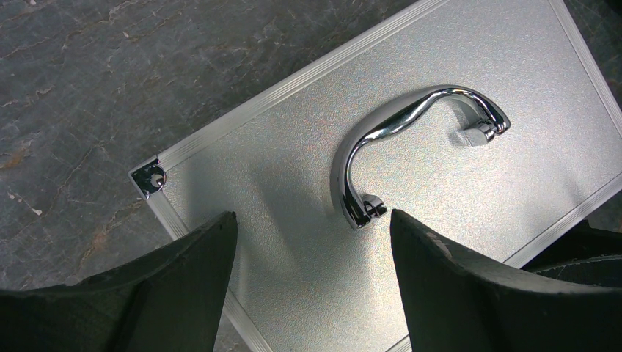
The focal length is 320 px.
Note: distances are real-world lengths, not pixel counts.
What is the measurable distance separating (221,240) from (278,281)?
4.6 cm

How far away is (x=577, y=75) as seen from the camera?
18.1 centimetres

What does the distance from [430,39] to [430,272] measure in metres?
0.126

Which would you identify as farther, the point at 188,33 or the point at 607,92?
the point at 188,33

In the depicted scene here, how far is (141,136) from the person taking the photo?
0.962 feet

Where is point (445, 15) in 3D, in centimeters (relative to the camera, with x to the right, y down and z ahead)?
(6.9, -8.6, 16.7)

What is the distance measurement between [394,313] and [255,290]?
0.243 feet

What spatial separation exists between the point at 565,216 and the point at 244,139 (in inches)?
7.31

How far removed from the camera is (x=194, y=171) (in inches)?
5.86

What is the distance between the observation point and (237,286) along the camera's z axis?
6.00 inches

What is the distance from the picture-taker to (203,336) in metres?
0.104

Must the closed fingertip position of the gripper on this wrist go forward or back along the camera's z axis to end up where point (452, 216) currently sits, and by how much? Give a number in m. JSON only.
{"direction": "forward", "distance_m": 0.022}

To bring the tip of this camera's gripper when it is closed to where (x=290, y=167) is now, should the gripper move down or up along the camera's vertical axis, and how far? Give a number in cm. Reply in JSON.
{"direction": "up", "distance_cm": 2.3}

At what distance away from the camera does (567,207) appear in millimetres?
181

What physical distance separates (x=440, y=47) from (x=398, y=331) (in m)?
0.152

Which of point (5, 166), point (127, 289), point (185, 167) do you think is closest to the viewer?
point (127, 289)

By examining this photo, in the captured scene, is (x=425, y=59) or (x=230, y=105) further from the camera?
(x=230, y=105)

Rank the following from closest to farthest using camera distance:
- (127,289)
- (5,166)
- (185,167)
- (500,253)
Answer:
(127,289) → (185,167) → (500,253) → (5,166)

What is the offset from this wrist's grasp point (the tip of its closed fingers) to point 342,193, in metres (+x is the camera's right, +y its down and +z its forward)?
(0.015, -0.011, 0.006)

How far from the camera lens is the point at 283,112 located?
0.155 meters

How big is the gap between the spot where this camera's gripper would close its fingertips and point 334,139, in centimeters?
4.0

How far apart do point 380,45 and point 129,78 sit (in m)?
0.244

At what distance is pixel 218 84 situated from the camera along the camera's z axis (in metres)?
0.304

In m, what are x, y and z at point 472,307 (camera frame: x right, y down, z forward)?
(0.035, 0.029, 0.070)

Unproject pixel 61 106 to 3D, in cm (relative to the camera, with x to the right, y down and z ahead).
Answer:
(-22.9, -6.3, 28.2)

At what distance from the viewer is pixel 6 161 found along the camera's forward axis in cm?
27.6

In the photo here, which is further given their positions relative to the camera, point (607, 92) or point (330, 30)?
point (330, 30)
